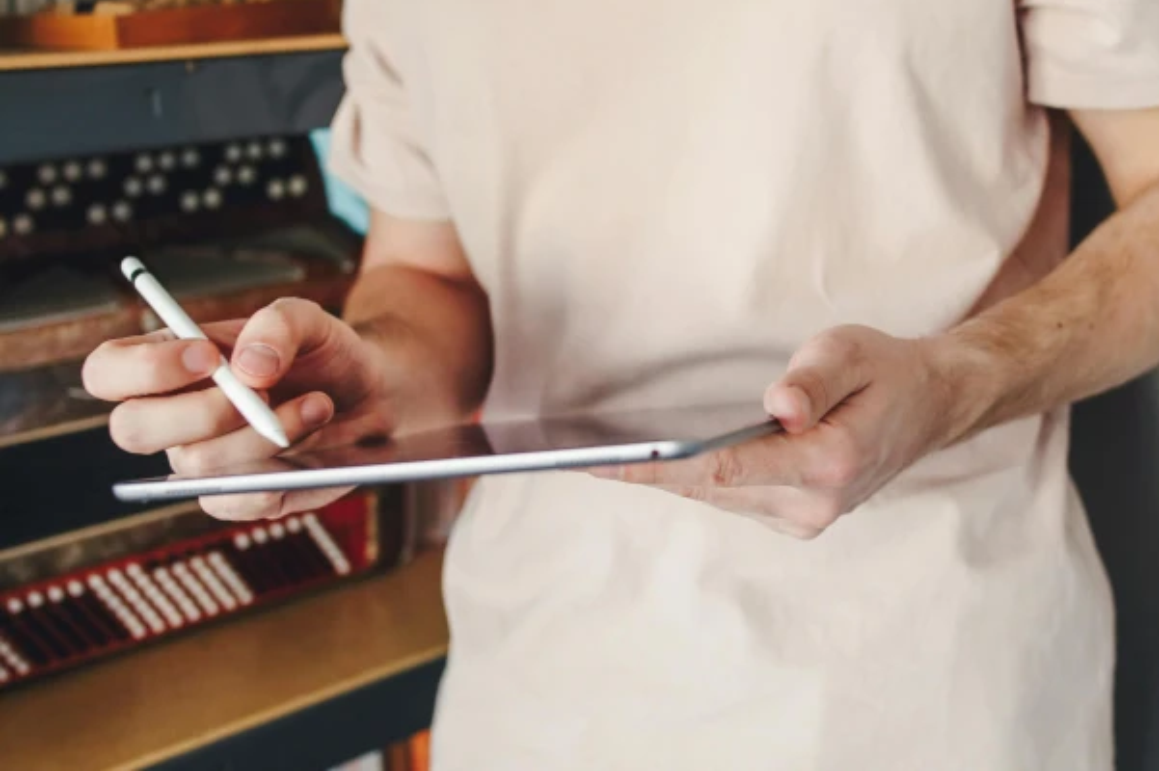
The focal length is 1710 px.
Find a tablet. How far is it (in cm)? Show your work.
Location: (473, 453)
Edge pixels: (114, 488), (780, 425)
Span in pixels = √((780 − 114)² + (488 − 425)²) = 669 px
Real span ≈ 25.0 cm
Depth = focal length × real span / span in pixels = 1710 × 25.0 / 669 = 63.9 cm
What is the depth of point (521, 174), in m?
0.85
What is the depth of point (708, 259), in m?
0.81
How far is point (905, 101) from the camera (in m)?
0.78
